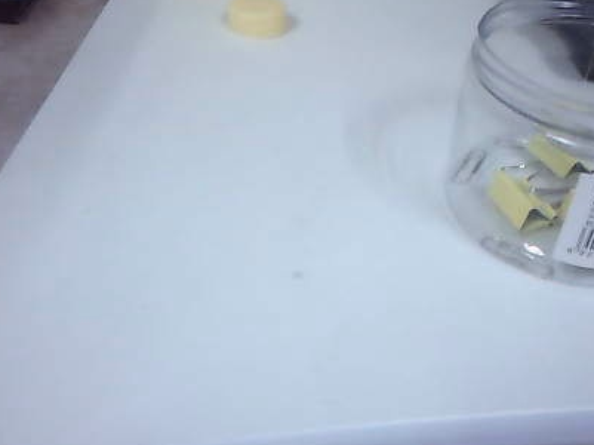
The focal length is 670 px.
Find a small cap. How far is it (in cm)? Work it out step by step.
Location: (255, 15)
Endpoints: (227, 16), (286, 16)
Apparent size = 286 - 227 = 59 px
Physical size: about 3.3 cm
Depth = focal length * physical size / apparent size = 670 * 3.3 / 59 = 37.5 cm
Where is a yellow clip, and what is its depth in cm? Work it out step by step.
Location: (528, 214)
Endpoints: (494, 179), (543, 226)
Apparent size = sqrt((543 - 494)^2 + (226 - 179)^2) = 68 px
Physical size: about 2.4 cm
Depth = focal length * physical size / apparent size = 670 * 2.4 / 68 = 23.6 cm
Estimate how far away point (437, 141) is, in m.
0.305
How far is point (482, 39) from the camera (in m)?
0.241
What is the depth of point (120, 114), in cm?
30.6
